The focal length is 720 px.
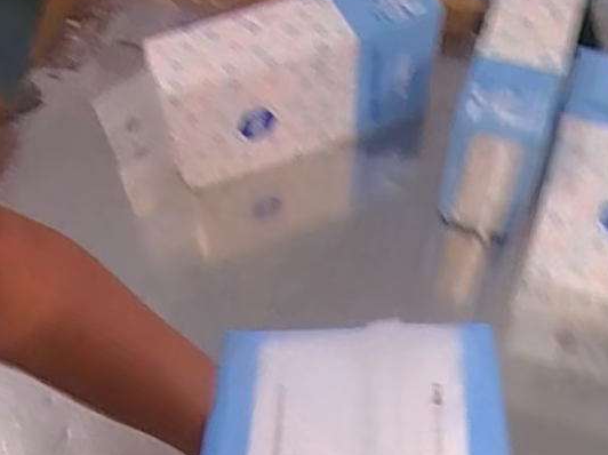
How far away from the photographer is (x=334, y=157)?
0.894 meters

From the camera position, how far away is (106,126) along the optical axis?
2.476 ft

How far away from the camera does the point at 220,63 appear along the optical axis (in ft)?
2.506

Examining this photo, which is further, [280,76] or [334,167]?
[334,167]

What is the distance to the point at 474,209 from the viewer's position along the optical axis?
773 mm

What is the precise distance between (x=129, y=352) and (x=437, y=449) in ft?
0.880

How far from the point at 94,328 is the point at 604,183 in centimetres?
54.4

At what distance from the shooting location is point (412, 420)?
7.95 inches

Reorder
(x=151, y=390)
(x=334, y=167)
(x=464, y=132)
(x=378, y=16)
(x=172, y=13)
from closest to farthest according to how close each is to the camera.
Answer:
1. (x=151, y=390)
2. (x=464, y=132)
3. (x=378, y=16)
4. (x=334, y=167)
5. (x=172, y=13)

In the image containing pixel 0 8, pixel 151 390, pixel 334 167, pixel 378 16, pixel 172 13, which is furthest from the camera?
pixel 0 8

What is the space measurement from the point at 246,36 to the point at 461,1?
0.312 m

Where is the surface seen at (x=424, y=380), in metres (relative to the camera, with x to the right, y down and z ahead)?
(0.036, 0.045, 0.210)

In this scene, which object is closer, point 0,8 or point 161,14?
point 161,14

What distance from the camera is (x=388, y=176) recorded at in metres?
0.891

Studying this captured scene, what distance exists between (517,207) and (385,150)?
0.680 ft

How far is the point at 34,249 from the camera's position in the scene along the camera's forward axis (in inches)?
17.38

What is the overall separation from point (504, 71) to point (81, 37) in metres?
0.581

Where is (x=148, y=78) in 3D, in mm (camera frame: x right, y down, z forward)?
(-157, -150, 744)

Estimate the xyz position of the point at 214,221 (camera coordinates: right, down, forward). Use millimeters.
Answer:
(-110, -7, 896)

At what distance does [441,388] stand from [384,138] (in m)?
0.726

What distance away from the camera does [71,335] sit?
1.411 feet

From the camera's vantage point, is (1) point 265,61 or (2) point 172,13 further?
(2) point 172,13

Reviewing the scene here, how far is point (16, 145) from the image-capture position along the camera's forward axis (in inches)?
38.07
